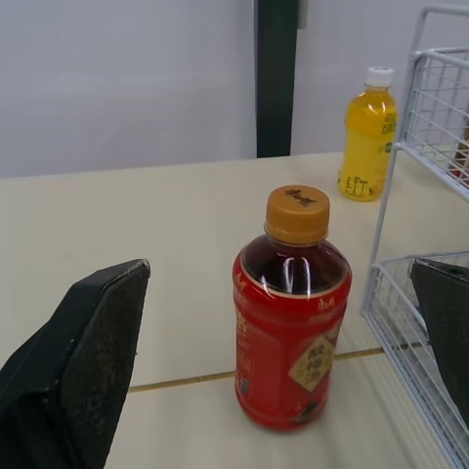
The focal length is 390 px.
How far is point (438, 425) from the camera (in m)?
0.243
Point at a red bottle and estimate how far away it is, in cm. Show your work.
Position in the image: (291, 323)
Endpoints: (234, 307), (345, 307)
Apparent size = 345 - 234 = 111 px
True size ≈ 5.5 cm
Depth = focal length · true size / apparent size = 390 · 5.5 / 111 = 19.3 cm
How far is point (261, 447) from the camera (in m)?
0.233
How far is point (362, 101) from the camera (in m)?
0.441
